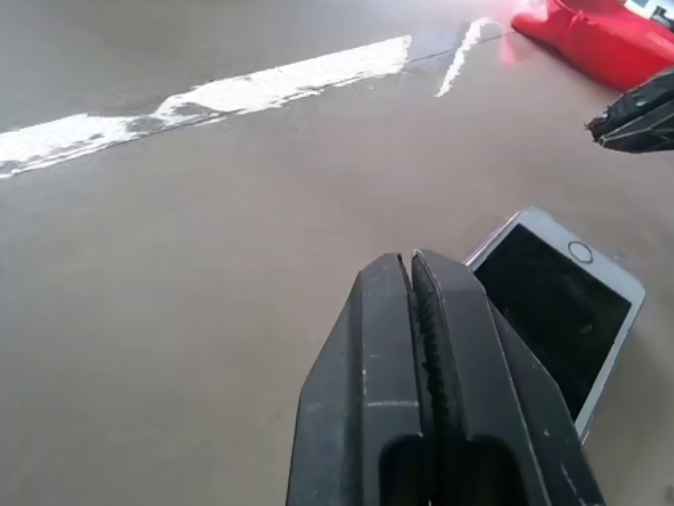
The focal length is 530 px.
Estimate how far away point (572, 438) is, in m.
0.058
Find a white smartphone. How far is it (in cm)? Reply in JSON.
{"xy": [567, 298], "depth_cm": 18.9}
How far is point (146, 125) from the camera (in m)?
0.203
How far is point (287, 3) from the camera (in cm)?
33.6
